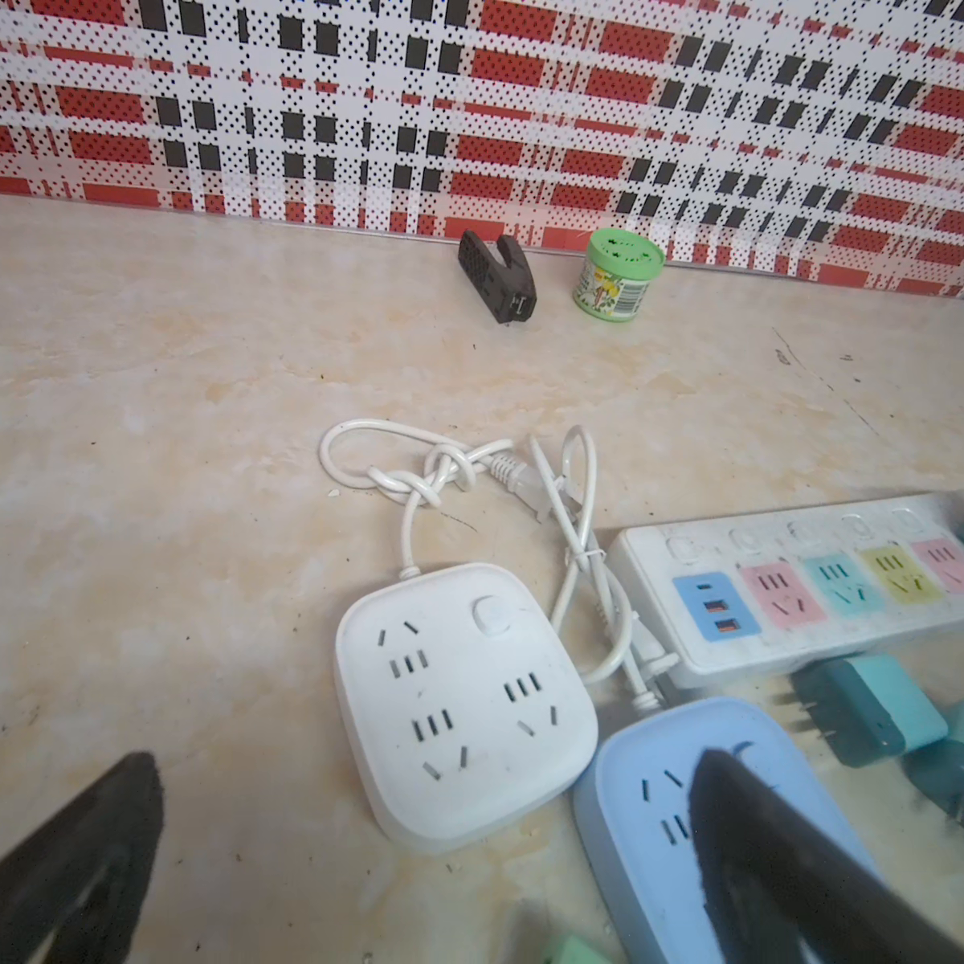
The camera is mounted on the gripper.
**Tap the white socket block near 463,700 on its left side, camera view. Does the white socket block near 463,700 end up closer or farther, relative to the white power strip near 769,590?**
closer

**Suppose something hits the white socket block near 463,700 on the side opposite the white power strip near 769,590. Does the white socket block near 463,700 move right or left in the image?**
right

